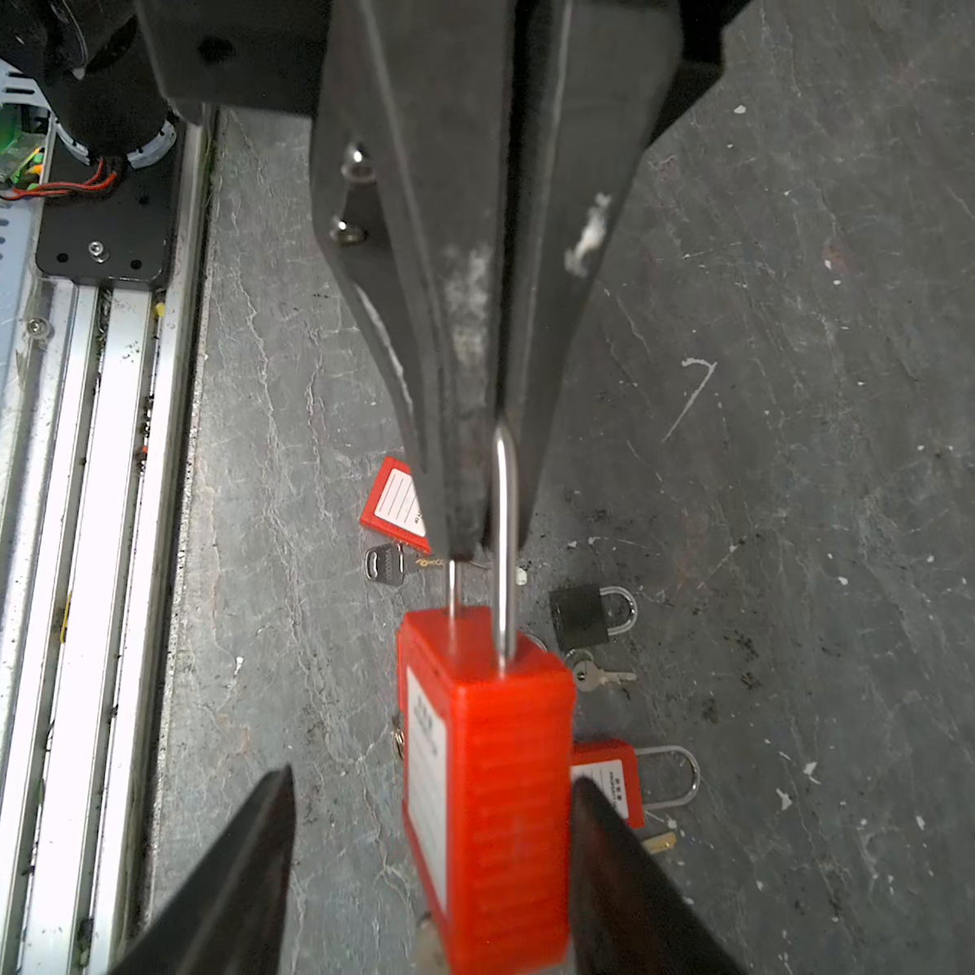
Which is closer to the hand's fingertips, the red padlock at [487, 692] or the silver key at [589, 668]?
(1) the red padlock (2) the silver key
1
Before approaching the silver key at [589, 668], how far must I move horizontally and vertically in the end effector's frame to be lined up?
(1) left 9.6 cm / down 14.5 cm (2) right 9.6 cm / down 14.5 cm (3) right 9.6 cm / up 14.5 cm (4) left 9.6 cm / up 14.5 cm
2
